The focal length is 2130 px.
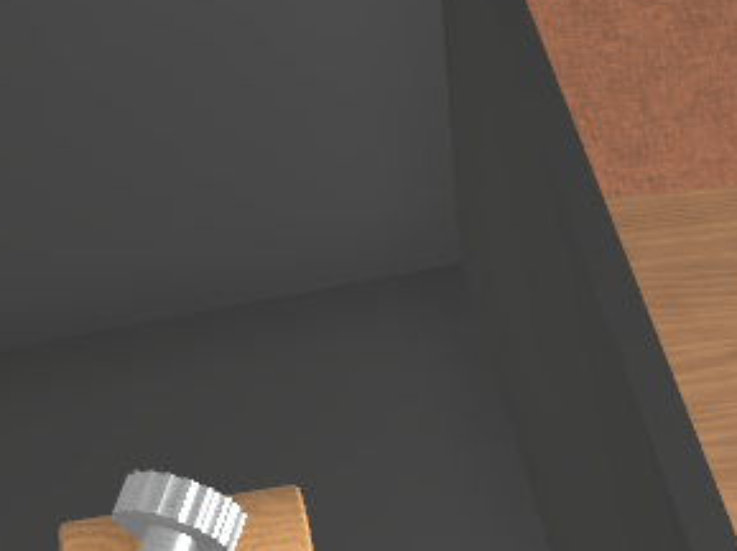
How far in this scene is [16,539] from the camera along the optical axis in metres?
0.84

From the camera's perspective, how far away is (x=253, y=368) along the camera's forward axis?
89.7 centimetres

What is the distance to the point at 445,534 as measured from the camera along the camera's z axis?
827 millimetres

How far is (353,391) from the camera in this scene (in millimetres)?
883

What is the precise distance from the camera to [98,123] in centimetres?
84.1

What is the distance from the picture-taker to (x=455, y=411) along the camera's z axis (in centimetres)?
87.0
